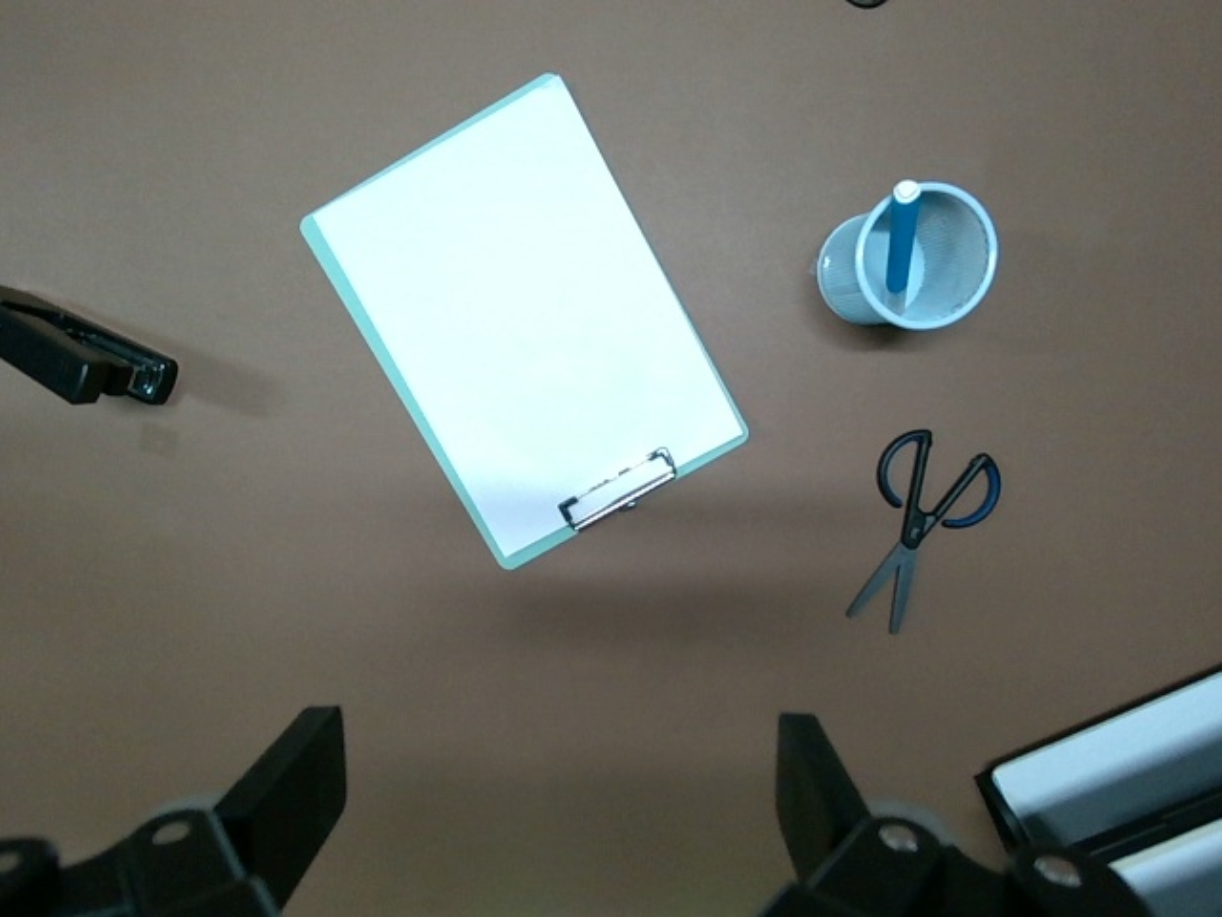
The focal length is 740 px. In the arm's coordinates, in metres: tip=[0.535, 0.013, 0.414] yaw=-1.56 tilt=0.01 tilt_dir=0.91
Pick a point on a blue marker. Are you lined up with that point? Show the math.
Blue marker: pixel (904, 241)
Spot straight below the gripper: (601, 481)
Gap right in the picture ≈ 0.197 m
Gap up in the picture ≈ 0.164 m
Picture right, in the arm's axes = (cos(yaw), sin(yaw)) = (cos(-1.56), sin(-1.56)) = (0.011, -1.000)
Picture up, in the arm's axes = (-sin(yaw), cos(yaw)) = (1.000, 0.011)
Move = gap right × picture right + gap up × picture up = 0.197 × (0.011, -1.000) + 0.164 × (1.000, 0.011) = (0.166, -0.195) m
Goal = tip + move = (0.535, 0.013) + (0.166, -0.195) = (0.701, -0.182) m
Length of the move = √(0.166² + (-0.195)²) = 0.256 m
Lined up (within 0.02 m)? 0.256 ≥ 0.02, so no
